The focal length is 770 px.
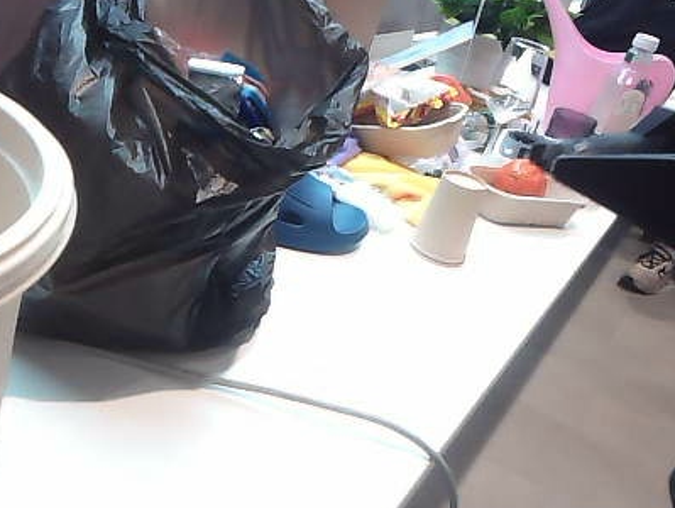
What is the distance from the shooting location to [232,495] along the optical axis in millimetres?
529

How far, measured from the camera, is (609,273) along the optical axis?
127.17 inches

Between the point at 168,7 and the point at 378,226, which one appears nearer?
the point at 168,7

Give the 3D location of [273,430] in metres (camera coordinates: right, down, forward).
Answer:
(-0.051, 0.140, 0.602)

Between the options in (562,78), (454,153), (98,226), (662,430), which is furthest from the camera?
(662,430)

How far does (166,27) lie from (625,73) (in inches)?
38.89

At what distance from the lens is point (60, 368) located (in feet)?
1.95

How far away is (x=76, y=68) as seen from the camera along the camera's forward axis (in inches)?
21.60

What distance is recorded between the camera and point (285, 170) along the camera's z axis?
20.86 inches

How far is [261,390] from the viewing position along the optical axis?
2.060 ft

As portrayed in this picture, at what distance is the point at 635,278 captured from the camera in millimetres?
3160

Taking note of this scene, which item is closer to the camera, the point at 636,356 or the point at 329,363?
the point at 329,363

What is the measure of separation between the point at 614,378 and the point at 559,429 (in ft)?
1.43

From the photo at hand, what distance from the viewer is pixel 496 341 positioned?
2.718 ft

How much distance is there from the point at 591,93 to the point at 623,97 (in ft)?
0.19

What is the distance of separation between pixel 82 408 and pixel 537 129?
1091 mm

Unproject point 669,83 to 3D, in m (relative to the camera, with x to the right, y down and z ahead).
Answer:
(0.627, -0.322, 1.523)

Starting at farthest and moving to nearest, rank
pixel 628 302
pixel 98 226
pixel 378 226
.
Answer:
pixel 628 302, pixel 378 226, pixel 98 226

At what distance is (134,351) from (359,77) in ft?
0.95

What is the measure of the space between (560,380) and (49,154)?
224.3cm

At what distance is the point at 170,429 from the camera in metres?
0.57

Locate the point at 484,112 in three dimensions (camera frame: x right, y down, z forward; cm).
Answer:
(24.1, -23.2, 129.3)

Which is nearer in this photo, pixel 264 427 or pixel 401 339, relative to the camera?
pixel 264 427
